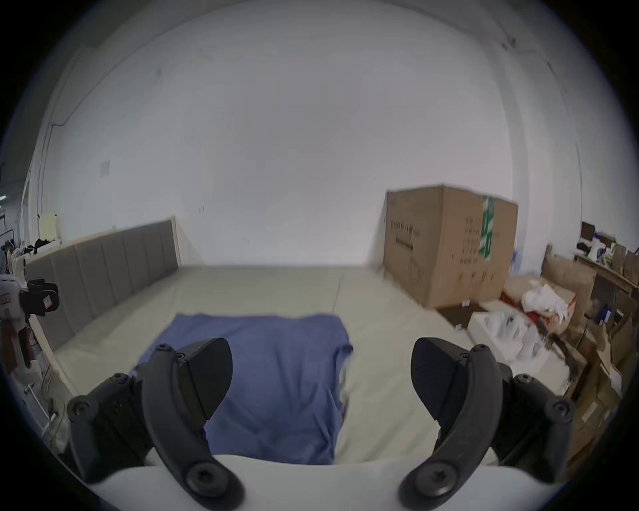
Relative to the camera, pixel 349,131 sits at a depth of 1021 mm.
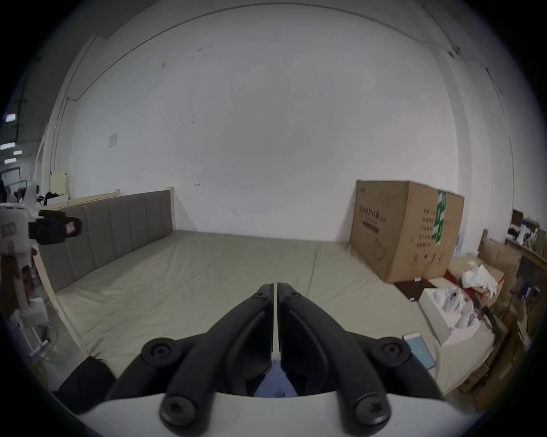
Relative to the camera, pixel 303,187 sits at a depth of 1145 mm.
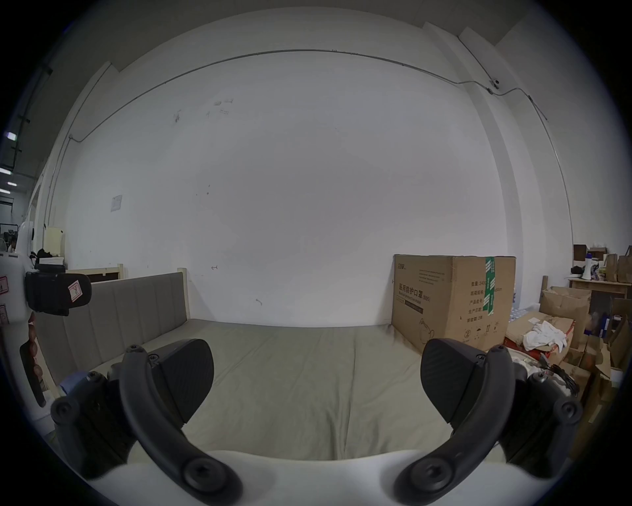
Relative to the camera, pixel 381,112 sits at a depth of 1202 mm.
